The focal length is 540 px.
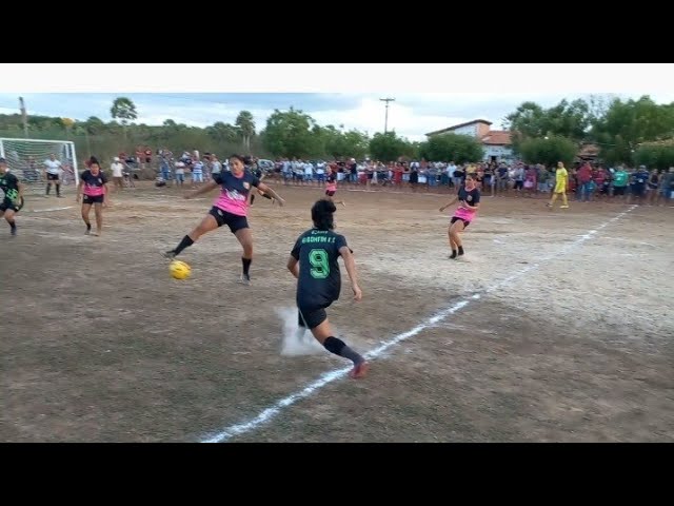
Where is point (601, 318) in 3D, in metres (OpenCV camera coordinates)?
(3.52, 0.88, 7.16)

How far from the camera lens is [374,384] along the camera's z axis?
4965 millimetres

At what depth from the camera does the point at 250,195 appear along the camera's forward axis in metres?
8.98

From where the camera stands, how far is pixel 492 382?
5090 mm

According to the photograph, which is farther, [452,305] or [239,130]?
[239,130]

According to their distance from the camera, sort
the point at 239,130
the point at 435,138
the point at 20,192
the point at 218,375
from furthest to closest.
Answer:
the point at 239,130, the point at 435,138, the point at 20,192, the point at 218,375

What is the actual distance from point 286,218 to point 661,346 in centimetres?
1271

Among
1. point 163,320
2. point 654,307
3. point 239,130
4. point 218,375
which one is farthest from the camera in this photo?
point 239,130

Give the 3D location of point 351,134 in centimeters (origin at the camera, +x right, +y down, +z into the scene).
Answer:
(152, -1265, 5753)

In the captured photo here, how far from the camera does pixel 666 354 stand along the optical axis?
5.94m

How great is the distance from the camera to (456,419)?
434 centimetres

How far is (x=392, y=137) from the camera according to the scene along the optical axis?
44.8 m

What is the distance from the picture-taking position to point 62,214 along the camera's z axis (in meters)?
16.8

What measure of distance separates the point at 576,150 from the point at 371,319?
34.0 m

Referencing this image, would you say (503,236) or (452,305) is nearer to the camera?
(452,305)

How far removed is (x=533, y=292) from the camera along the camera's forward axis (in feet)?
27.5

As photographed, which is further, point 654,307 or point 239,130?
point 239,130

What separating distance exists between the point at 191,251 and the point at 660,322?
8361 mm

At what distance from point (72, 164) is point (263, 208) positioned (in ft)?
38.3

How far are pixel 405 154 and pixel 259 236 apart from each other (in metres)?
33.0

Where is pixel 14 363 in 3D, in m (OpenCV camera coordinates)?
(-3.12, 1.06, 5.21)

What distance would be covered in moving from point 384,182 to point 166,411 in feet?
103

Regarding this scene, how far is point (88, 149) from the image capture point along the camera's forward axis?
37.6 metres
